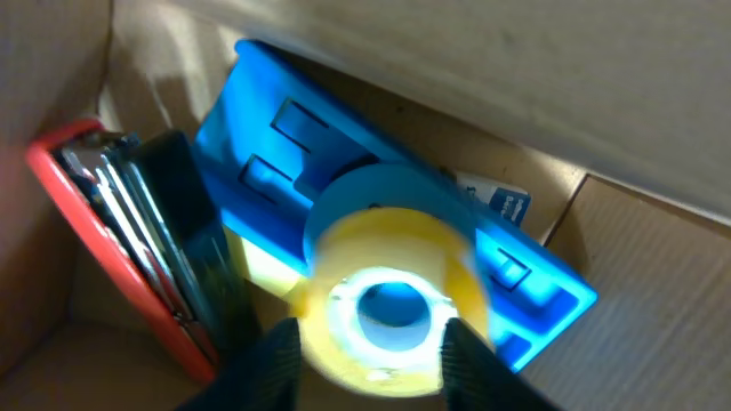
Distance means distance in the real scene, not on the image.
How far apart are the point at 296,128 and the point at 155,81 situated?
0.054 meters

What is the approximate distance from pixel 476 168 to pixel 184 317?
120 millimetres

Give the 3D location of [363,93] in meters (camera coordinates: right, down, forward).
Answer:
(-0.002, -0.041, 0.133)

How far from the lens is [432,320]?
9.6 centimetres

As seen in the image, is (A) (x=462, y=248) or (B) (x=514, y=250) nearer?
(A) (x=462, y=248)

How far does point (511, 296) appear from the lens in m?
0.133

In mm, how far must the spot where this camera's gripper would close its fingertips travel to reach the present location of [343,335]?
7

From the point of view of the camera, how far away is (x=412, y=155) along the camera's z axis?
0.115 metres

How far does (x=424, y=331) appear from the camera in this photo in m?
0.098

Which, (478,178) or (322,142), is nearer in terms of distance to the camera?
(322,142)

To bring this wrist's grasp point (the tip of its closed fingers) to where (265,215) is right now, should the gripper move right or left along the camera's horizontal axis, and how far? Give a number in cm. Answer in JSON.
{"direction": "left", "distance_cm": 3.3}

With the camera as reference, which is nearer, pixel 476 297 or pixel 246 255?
pixel 476 297

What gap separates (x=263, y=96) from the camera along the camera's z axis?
0.112 meters

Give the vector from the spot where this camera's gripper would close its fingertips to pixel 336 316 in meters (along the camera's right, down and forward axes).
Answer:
(-0.007, -0.005, 0.002)

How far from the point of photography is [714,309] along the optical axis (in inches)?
3.80

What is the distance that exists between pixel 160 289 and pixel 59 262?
0.046 m

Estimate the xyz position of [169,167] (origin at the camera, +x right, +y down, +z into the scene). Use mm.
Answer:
(-53, -11, 99)

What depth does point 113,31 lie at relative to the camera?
0.386 feet

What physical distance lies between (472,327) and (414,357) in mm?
18

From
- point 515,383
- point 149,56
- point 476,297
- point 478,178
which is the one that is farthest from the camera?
point 478,178

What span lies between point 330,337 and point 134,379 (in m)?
0.085

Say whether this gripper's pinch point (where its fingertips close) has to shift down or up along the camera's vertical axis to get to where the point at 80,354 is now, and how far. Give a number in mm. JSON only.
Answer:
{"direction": "down", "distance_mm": 20}

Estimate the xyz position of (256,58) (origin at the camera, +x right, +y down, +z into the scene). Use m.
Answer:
(-0.033, -0.043, 0.108)

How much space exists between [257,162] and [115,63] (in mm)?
58

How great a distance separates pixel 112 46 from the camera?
0.119 m

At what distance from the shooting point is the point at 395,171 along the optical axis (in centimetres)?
10.9

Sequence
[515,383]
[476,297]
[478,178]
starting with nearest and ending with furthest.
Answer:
[515,383]
[476,297]
[478,178]
